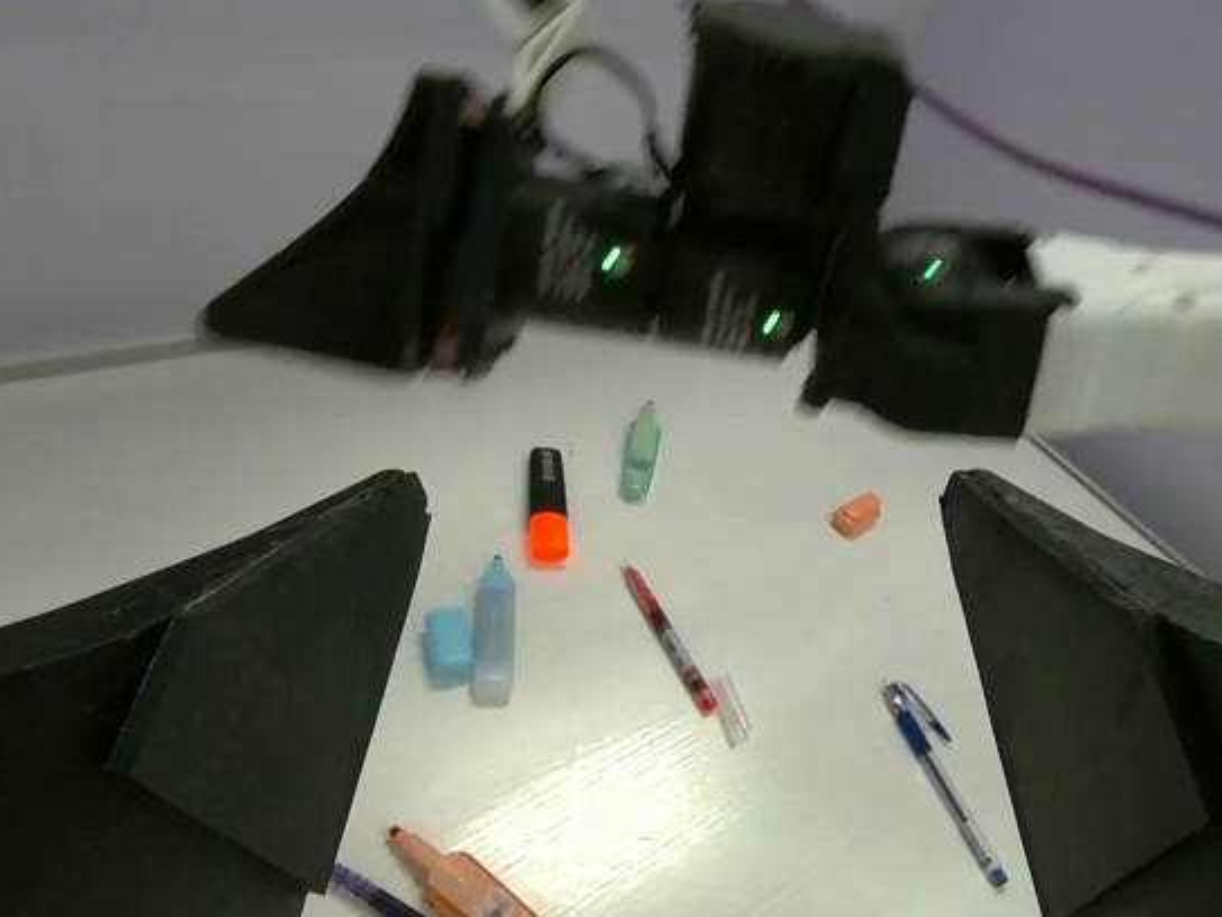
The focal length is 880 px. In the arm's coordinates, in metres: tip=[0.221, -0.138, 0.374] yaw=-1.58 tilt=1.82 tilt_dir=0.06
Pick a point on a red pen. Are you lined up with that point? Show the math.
Red pen: pixel (688, 670)
Where the gripper would land if lowered vertically: below the picture
Error right in the picture ≈ 0.088 m
Error up in the picture ≈ 0.234 m
Picture right, in the arm's axes = (cos(yaw), sin(yaw)) = (cos(-1.58), sin(-1.58)) = (-0.009, -1.000)
Picture up, in the arm's axes = (-sin(yaw), cos(yaw)) = (1.000, -0.009)
Move = error right × picture right + error up × picture up = 0.088 × (-0.009, -1.000) + 0.234 × (1.000, -0.009) = (0.233, -0.090) m
Target = tip + move = (0.221, -0.138) + (0.233, -0.090) = (0.454, -0.228) m
Length of the move = √(0.233² + (-0.090)²) = 0.250 m
Lined up (within 0.02 m)? 0.250 ≥ 0.02, so no
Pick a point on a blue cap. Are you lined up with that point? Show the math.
Blue cap: pixel (448, 625)
Where the gripper would land if lowered vertically: below the picture
Error right in the picture ≈ -0.061 m
Error up in the picture ≈ 0.226 m
Picture right, in the arm's axes = (cos(yaw), sin(yaw)) = (cos(-1.58), sin(-1.58)) = (-0.009, -1.000)
Picture up, in the arm's axes = (-sin(yaw), cos(yaw)) = (1.000, -0.009)
Move = error right × picture right + error up × picture up = -0.061 × (-0.009, -1.000) + 0.226 × (1.000, -0.009) = (0.227, 0.059) m
Target = tip + move = (0.221, -0.138) + (0.227, 0.059) = (0.448, -0.079) m
Length of the move = √(0.227² + 0.059²) = 0.235 m
Lined up (within 0.02 m)? 0.235 ≥ 0.02, so no
